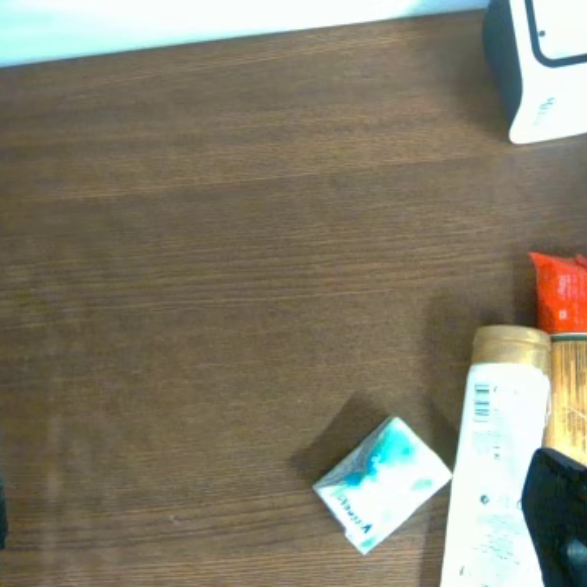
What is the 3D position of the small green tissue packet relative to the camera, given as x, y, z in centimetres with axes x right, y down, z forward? (7.8, 11.4, 33.6)
